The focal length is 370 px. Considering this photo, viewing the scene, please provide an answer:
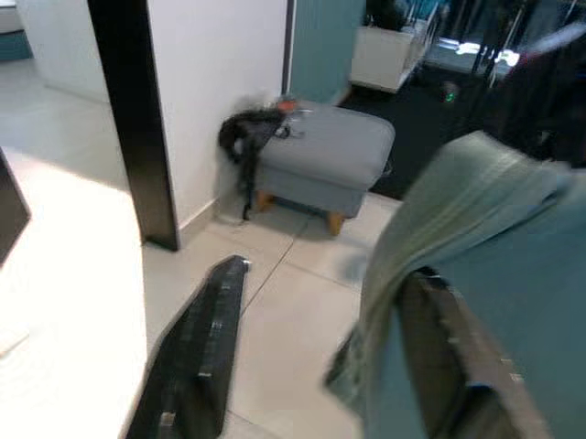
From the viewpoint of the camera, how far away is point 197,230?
4.218ft

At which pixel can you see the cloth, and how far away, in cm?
[486, 210], 9.9 cm

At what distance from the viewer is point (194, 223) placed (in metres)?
1.260

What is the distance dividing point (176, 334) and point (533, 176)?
95mm

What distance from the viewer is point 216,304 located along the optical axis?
8.0 cm

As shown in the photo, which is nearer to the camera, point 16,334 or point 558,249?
point 558,249

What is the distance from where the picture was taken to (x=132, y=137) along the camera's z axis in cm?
102.4

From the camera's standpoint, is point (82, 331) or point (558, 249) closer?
point (558, 249)

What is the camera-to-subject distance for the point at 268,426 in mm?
866

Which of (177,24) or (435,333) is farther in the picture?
(177,24)

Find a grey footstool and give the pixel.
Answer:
(324, 151)

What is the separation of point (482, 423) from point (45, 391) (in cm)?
107.3

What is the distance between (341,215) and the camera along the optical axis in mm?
1313

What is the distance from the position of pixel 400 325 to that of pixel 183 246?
3.971ft

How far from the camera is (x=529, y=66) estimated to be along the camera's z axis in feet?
2.973

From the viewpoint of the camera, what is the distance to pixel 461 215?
0.101 m

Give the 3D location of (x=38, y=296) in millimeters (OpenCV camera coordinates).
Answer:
(-708, 217, 1021)

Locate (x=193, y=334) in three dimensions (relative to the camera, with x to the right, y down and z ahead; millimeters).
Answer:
(-20, 23, 73)

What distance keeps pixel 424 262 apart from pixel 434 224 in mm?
11
